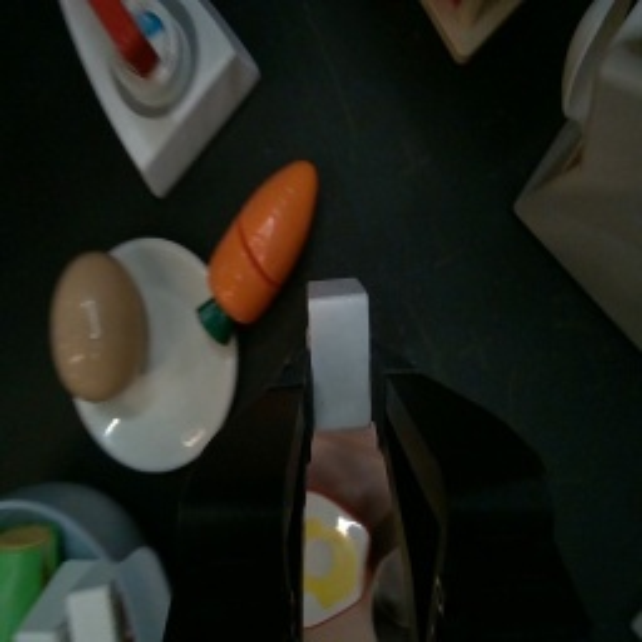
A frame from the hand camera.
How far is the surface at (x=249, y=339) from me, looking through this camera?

about 248 millimetres

